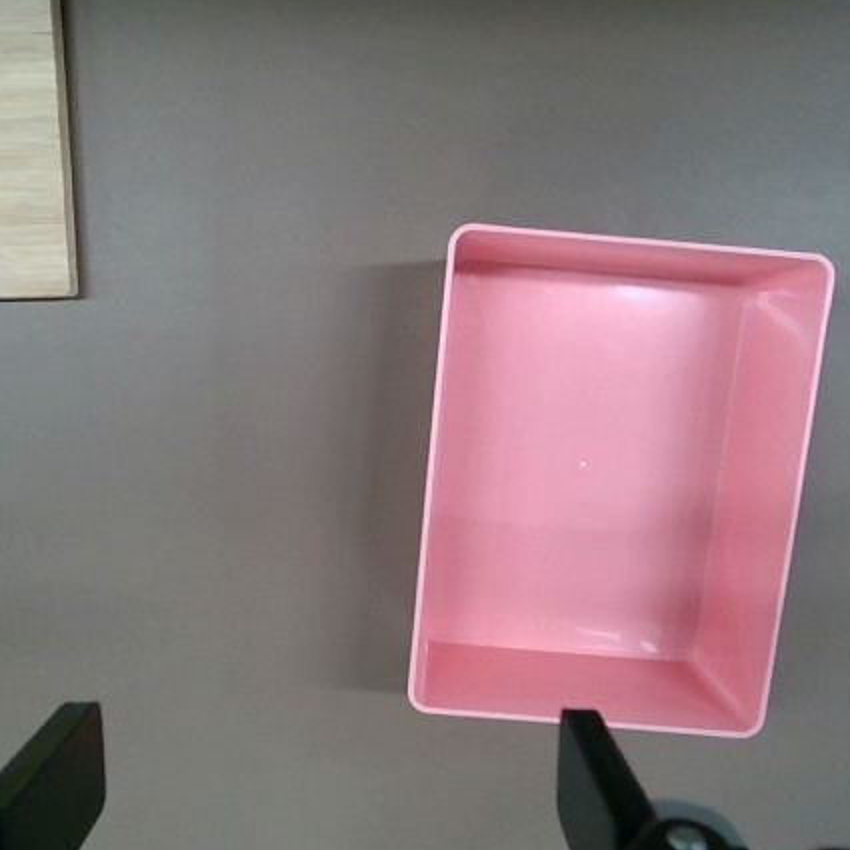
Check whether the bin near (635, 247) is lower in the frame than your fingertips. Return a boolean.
false
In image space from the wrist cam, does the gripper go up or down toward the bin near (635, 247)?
up
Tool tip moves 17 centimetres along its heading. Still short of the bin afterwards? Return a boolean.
true
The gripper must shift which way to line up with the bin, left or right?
right
